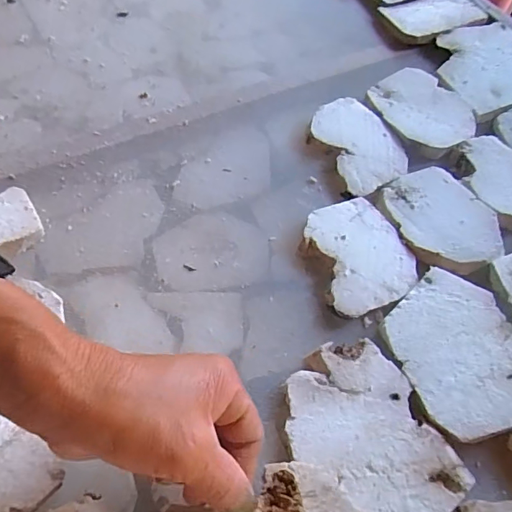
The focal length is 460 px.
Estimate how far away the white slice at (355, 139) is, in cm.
41.6
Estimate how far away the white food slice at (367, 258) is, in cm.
35.6
